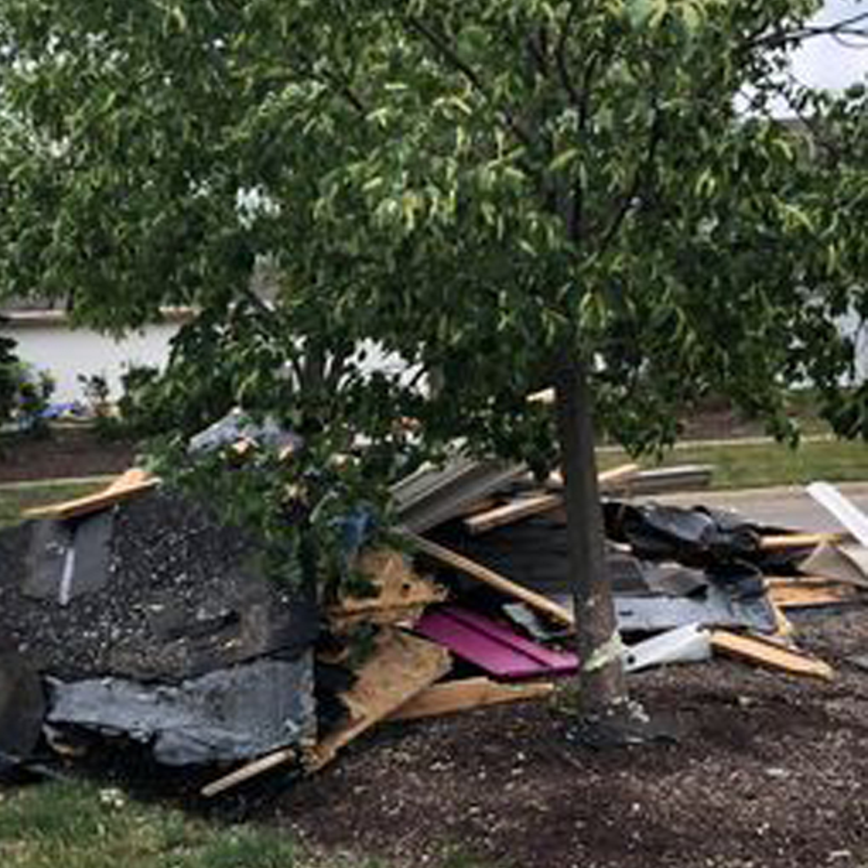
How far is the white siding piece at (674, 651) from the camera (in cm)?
734.8
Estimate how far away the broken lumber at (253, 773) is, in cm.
581.6
